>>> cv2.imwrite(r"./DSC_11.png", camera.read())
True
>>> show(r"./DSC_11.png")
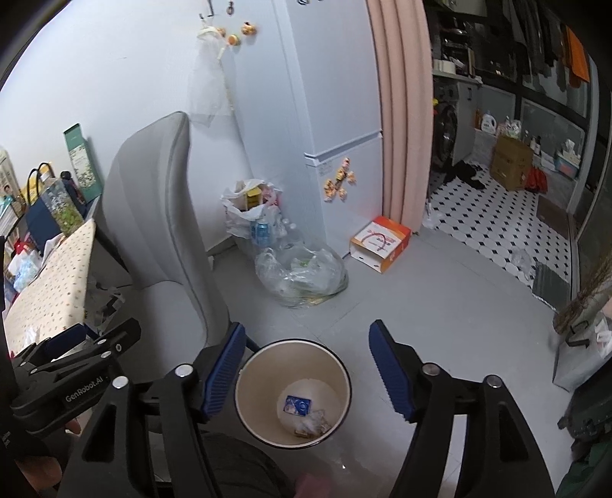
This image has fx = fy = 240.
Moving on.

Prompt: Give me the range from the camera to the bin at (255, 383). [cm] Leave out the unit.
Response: 50.1

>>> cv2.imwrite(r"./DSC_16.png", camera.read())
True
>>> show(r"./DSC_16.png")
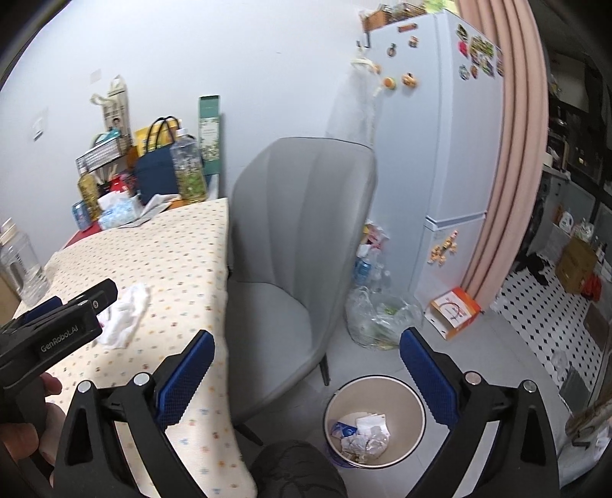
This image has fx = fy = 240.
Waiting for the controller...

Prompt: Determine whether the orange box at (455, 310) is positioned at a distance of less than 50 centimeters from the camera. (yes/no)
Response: No

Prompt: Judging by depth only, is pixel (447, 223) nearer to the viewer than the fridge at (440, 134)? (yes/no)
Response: No

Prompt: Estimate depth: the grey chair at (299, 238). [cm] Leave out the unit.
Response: 64.3

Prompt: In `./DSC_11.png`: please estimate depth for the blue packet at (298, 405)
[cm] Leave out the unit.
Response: 58.6

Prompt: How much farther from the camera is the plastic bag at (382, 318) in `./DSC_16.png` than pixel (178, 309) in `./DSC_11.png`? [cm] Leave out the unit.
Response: 37.0

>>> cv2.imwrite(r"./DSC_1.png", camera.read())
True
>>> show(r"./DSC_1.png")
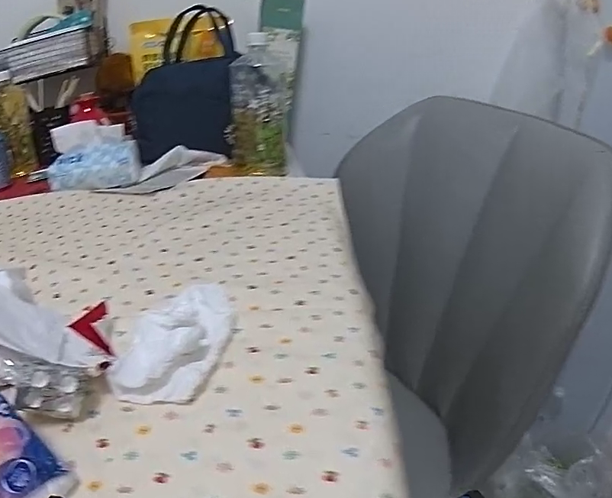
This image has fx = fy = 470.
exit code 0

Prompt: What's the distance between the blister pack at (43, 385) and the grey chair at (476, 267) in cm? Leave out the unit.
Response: 57.3

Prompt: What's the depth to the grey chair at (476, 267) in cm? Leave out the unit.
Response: 64.3

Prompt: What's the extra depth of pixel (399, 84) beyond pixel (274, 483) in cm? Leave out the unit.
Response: 88.8

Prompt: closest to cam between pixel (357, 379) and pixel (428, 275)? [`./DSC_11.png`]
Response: pixel (357, 379)

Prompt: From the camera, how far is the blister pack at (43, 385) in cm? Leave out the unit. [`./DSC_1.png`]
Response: 22.7

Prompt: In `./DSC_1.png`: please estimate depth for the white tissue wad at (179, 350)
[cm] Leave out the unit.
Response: 28.7

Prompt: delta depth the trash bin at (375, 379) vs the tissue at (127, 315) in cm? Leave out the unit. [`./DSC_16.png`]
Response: 26.0

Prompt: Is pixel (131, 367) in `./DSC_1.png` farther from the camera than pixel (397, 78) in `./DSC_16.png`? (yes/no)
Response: No

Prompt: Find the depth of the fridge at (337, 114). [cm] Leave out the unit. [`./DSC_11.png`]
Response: 72.3

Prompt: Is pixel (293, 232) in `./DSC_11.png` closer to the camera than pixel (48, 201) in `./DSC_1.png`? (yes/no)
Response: No

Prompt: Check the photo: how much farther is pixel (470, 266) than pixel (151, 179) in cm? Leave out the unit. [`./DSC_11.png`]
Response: 55.3

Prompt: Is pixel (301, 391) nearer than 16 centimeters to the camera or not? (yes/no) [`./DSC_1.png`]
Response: No

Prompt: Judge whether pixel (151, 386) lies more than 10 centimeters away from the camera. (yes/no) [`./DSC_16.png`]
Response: No

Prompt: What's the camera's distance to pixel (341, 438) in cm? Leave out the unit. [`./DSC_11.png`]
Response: 63.2

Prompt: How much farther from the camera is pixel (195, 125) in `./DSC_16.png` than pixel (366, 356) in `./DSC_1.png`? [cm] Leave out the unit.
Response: 50.2

